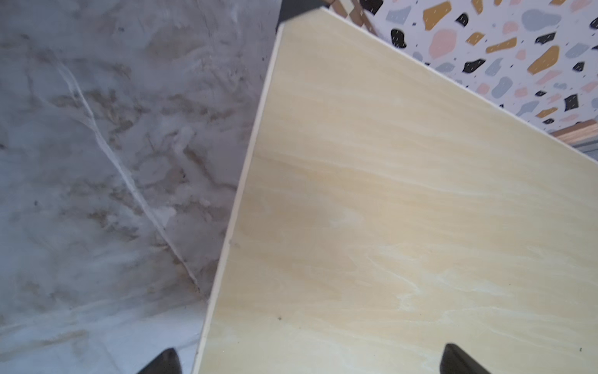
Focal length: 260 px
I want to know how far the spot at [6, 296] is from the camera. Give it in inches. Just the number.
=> 7.2
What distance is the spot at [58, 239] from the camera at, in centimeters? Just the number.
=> 20.4
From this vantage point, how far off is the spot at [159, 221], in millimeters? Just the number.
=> 243
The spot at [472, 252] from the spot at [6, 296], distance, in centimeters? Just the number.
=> 33.0
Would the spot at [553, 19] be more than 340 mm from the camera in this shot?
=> yep
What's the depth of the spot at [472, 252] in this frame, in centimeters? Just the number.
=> 18.2
